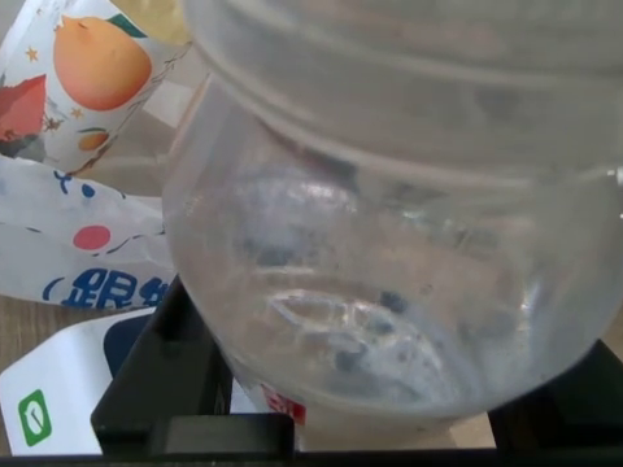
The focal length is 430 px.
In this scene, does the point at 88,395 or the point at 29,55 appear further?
the point at 29,55

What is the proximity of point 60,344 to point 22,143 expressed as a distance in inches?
4.47

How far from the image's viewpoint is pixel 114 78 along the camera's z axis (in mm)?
188

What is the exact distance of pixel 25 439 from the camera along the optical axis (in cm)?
14.7

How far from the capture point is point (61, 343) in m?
0.15

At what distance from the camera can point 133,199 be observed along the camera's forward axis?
181 millimetres

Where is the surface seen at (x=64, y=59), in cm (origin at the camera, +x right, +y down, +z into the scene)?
(-10.9, -7.7, 18.0)

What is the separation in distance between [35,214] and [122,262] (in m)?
0.05

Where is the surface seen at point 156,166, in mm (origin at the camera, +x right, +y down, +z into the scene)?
(-118, -51, 317)

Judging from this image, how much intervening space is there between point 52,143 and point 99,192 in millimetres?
68

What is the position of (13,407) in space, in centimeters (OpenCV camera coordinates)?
(-10.9, 6.4, 15.0)

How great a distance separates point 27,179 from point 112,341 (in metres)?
0.07

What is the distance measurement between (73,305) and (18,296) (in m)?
0.02

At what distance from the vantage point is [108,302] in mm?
203

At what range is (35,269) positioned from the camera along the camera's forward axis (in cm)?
16.8

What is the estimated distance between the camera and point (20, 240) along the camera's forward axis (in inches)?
6.02

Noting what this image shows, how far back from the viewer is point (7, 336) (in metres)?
0.18

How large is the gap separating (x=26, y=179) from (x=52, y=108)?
75mm

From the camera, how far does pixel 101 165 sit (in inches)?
10.88
